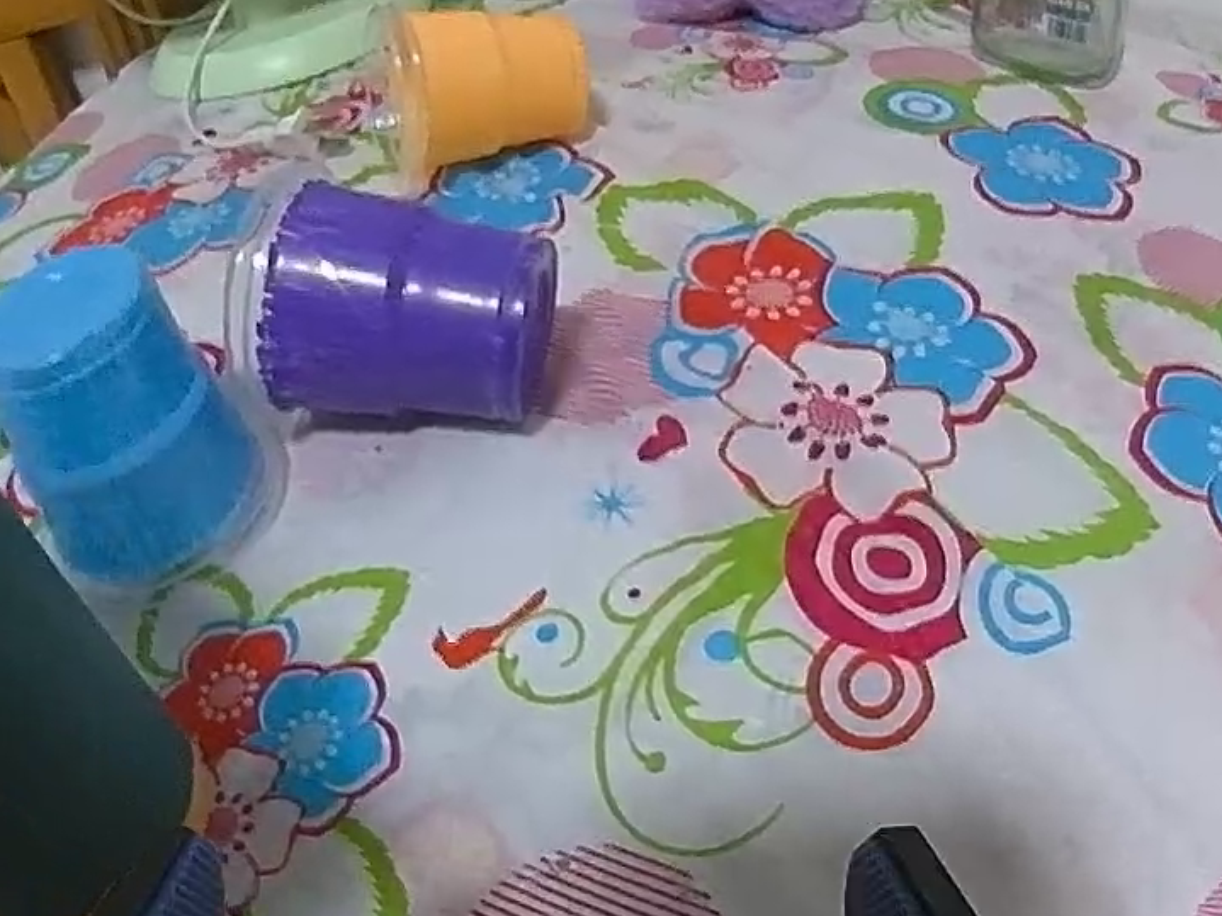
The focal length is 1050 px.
Prompt: Trimming one side off the image so that the purple cup is cut out, which side goes, the left or right?
Response: left

Prompt: For the purple cup to be kept by the crop, which half of the frame should be trimmed off, right or left?
Response: right

